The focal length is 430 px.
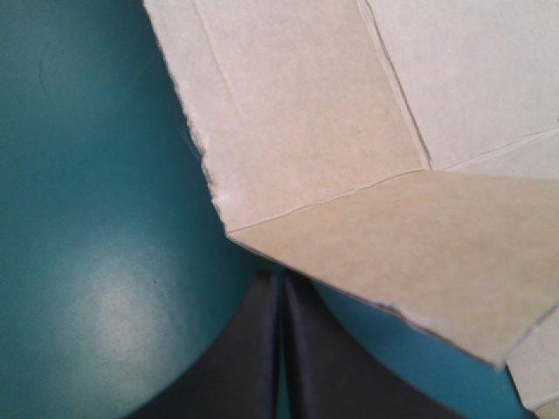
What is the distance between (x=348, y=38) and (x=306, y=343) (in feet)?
0.454

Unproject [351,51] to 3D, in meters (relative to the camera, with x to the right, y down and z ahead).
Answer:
(0.031, -0.057, 0.181)

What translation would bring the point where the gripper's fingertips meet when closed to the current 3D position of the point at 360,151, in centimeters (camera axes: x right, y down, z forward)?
(3.3, -4.6, 5.6)

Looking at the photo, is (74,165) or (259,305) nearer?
(259,305)

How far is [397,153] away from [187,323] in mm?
114

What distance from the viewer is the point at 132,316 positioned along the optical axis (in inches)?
7.27

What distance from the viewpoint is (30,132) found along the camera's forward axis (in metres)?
0.195

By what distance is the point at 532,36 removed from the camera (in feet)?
0.617

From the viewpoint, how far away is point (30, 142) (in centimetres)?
19.5

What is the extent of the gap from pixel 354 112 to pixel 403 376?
11.0 centimetres

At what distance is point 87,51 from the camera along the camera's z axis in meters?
0.198

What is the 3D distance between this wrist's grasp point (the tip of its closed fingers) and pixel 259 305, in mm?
27

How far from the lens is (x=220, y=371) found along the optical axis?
71 mm

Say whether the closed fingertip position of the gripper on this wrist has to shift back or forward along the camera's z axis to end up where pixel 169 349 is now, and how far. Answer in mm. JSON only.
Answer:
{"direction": "forward", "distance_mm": 63}

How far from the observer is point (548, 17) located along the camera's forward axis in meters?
0.189

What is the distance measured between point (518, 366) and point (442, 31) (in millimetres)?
141

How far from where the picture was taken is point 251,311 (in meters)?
0.092

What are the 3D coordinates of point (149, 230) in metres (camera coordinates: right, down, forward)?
(-0.055, 0.018, 0.188)

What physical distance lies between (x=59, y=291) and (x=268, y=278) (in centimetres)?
12.2

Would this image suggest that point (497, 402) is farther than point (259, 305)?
Yes

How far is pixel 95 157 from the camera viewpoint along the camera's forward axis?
192mm

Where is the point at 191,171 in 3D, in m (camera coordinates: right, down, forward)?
(-0.037, -0.007, 0.189)

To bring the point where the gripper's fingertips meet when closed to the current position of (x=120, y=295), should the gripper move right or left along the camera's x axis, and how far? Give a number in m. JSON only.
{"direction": "left", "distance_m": 0.068}

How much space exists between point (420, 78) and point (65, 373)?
0.194 m
